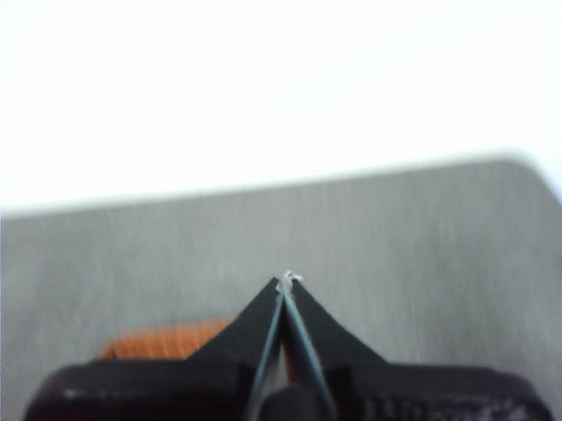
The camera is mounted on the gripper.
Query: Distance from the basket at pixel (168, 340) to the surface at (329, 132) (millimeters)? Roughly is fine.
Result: About 404mm apart.
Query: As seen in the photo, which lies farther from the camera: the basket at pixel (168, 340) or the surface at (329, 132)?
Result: The surface at (329, 132) sits farther back.
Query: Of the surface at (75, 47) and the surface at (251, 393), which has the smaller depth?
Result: The surface at (251, 393) is in front.
